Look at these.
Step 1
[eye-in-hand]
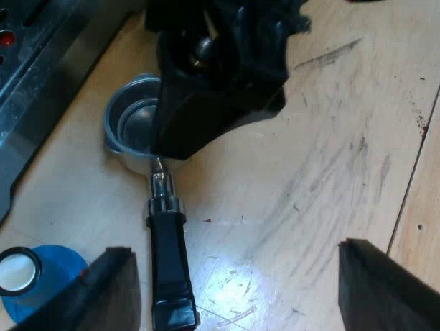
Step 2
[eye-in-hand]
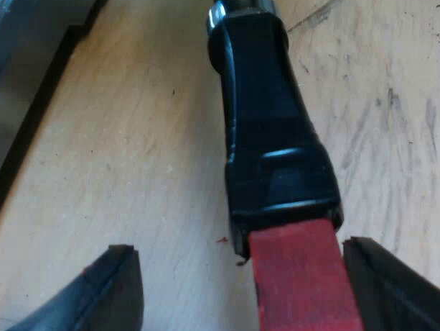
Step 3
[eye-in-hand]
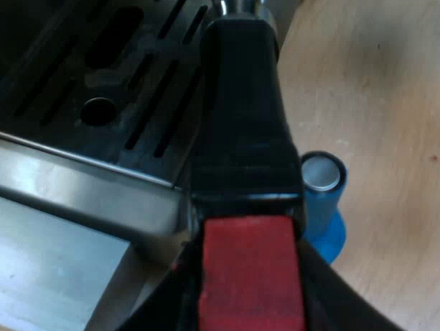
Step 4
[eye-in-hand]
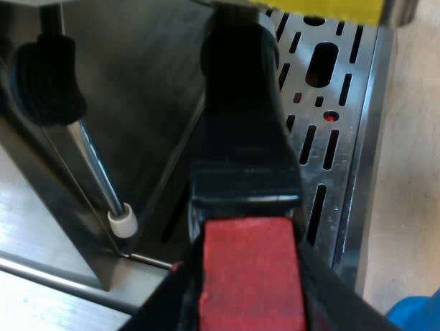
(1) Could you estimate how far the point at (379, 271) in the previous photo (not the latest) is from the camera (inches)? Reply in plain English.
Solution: The point at (379, 271) in the previous photo (not the latest) sits about 9.6 in away.
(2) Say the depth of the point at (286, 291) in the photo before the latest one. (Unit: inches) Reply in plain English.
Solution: Depth: 3.2 in.
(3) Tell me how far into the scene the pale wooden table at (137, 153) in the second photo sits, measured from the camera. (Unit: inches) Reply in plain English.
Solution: Roughly 10.2 in.
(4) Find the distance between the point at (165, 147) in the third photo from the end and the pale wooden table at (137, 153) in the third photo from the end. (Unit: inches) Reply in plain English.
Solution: My estimate is 0.6 in.
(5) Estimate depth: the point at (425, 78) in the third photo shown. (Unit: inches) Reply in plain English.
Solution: Maybe 12.6 in.
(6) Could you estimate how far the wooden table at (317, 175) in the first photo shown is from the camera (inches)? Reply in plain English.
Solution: Estimated at 12.7 in.
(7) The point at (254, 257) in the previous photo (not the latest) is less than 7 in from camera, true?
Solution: yes
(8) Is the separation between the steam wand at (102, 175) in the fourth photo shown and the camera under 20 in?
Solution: yes
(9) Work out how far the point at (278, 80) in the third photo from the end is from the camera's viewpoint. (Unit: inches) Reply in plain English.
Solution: About 4.8 in.
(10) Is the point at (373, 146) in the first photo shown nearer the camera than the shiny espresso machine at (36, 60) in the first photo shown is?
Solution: no
